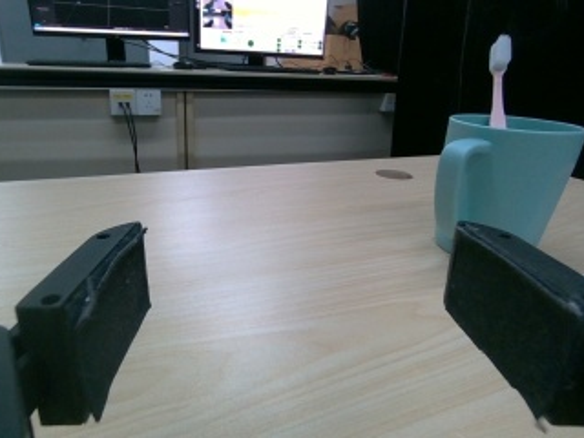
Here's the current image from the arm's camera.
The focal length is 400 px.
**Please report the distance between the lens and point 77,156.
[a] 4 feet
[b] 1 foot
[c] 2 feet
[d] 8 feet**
[a] 4 feet

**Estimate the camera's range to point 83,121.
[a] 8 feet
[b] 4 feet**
[b] 4 feet

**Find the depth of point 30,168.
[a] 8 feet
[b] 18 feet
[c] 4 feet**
[c] 4 feet

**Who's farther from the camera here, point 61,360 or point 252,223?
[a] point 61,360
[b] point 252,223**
[b] point 252,223

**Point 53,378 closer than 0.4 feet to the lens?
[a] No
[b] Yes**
[b] Yes

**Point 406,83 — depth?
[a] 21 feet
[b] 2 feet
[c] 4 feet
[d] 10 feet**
[c] 4 feet

